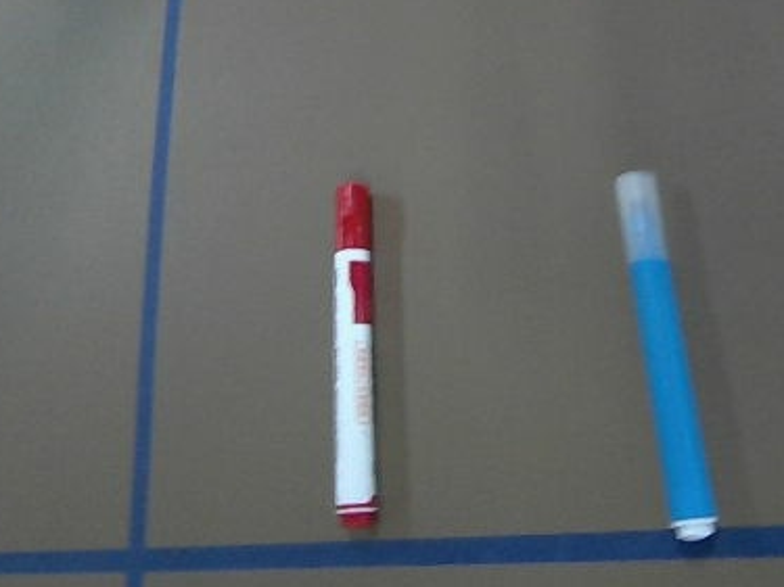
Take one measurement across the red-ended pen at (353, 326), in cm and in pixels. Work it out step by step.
Physical size ~ 14.4 cm
Endpoints: (352, 182), (356, 527)
Apparent size = sqrt((356 - 352)**2 + (527 - 182)**2) = 345 px
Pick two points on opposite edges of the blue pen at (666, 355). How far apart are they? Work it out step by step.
Physical size ~ 13.2 cm
Endpoints: (636, 173), (697, 539)
Apparent size = sqrt((697 - 636)**2 + (539 - 173)**2) = 371 px
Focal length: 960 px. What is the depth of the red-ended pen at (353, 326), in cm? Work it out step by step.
Distance = focal length * physical size / apparent size = 960 * 14.4 / 345 = 40.1 cm
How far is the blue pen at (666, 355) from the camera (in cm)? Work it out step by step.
Distance = focal length * physical size / apparent size = 960 * 13.2 / 371 = 34.2 cm
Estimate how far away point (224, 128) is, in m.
0.49
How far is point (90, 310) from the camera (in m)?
0.49
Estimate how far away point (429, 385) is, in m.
0.40
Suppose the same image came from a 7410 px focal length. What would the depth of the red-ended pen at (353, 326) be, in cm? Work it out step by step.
Distance = focal length * physical size / apparent size = 7410 * 14.4 / 345 = 309.3 cm
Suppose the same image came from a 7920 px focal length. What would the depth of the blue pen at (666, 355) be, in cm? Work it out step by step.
Distance = focal length * physical size / apparent size = 7920 * 13.2 / 371 = 281.8 cm
